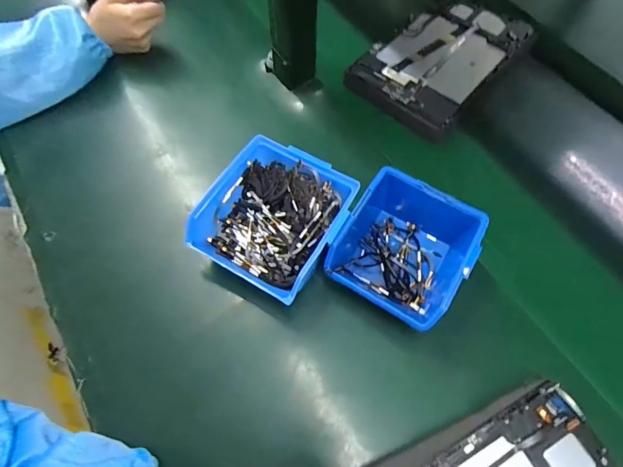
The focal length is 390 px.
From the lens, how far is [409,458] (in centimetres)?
31.8

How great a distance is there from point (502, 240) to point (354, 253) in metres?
0.171

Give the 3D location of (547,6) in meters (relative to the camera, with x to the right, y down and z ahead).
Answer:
(0.497, -0.478, 0.817)

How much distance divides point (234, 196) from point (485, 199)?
0.287 metres

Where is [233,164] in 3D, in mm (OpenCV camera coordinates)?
(-80, -71, 397)

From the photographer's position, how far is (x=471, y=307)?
1.319 ft

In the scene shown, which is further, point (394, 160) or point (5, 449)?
point (394, 160)

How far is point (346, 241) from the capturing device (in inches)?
14.89

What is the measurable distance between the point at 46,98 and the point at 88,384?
0.419 metres

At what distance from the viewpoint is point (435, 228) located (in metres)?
0.427

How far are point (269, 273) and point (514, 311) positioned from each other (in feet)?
0.825

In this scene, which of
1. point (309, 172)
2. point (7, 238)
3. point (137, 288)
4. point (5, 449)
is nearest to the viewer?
point (5, 449)

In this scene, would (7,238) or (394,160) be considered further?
(7,238)

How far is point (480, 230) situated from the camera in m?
0.363

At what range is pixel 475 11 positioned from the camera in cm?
58.9

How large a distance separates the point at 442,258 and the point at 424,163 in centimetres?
13.3

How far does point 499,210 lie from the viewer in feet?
1.470

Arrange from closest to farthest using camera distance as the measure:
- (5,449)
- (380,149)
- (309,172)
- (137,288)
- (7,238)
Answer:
(5,449)
(309,172)
(137,288)
(380,149)
(7,238)

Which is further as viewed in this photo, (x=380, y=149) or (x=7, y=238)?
(x=7, y=238)

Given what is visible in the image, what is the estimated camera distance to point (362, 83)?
0.514 meters

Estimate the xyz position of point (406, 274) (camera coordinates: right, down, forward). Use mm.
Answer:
(100, 42, 404)

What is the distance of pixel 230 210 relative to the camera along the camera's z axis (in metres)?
0.412

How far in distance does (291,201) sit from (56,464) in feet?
0.898
